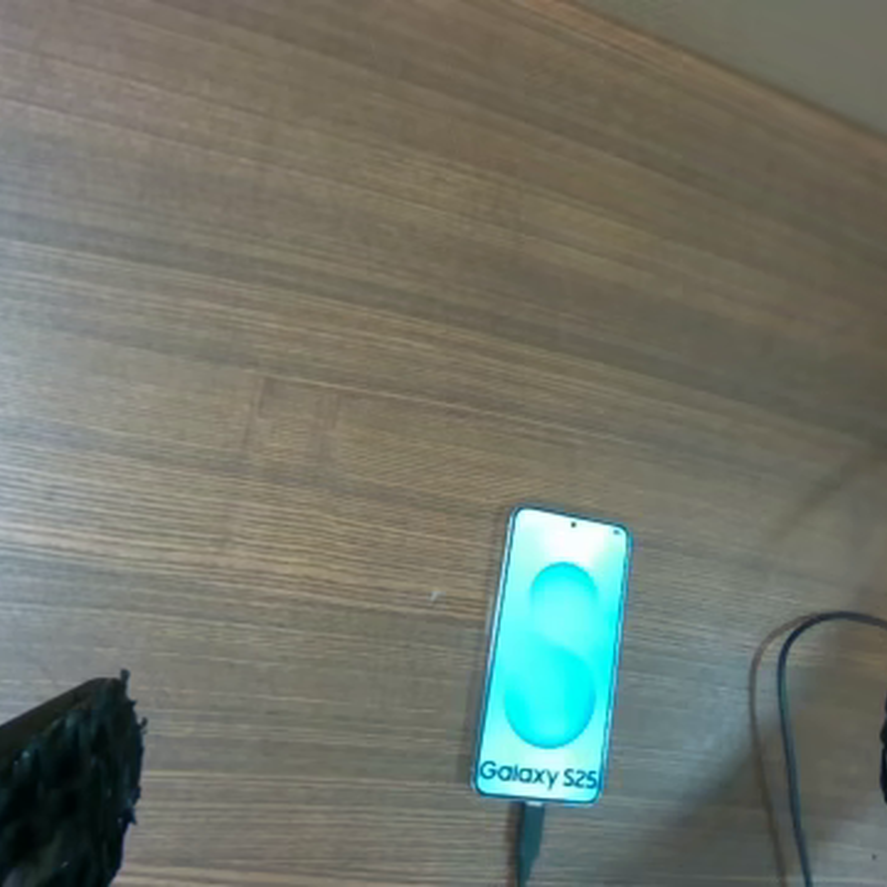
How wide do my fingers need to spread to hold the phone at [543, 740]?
2.7 inches
